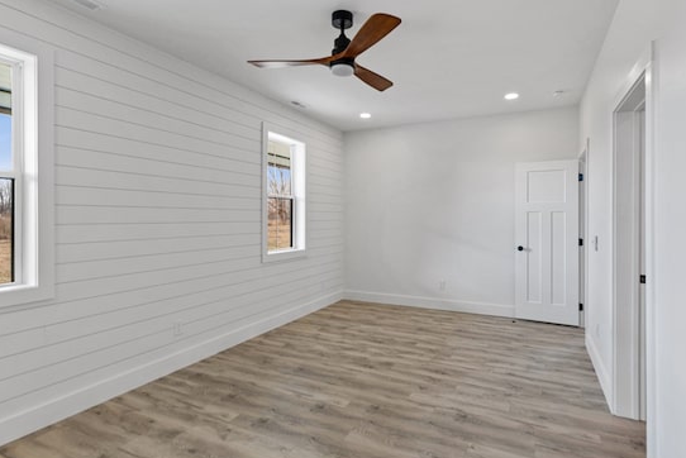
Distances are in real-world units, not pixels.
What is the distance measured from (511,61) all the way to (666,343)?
108 inches

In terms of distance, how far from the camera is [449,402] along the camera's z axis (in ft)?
9.17

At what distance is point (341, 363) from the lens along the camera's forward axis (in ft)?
11.7

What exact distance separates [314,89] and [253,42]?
1171 millimetres

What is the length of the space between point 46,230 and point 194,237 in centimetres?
121

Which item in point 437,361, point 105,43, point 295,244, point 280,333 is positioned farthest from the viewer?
point 295,244

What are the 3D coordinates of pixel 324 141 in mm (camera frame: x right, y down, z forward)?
(-270, -1344, 5776)

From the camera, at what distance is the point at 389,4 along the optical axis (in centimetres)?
249

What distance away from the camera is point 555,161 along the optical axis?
186 inches

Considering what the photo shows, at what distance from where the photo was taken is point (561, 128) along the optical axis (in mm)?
4804

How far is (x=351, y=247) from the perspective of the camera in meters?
6.30

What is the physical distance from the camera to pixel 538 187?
4850mm

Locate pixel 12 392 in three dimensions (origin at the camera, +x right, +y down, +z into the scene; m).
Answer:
(-2.03, 1.00, 2.46)

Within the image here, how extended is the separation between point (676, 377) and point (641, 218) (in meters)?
1.31

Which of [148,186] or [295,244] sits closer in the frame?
[148,186]

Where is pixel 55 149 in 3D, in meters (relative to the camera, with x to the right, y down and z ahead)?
(-1.91, -0.53, 2.61)

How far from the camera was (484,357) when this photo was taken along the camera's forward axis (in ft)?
12.0

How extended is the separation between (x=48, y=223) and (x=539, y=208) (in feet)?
16.5

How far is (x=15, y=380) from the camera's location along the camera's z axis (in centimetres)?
248

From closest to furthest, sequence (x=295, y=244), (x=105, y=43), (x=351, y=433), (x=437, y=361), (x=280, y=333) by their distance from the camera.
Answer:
1. (x=351, y=433)
2. (x=105, y=43)
3. (x=437, y=361)
4. (x=280, y=333)
5. (x=295, y=244)

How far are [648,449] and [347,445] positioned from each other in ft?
5.08

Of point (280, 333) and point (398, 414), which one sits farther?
point (280, 333)

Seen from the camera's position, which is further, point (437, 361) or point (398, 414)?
point (437, 361)
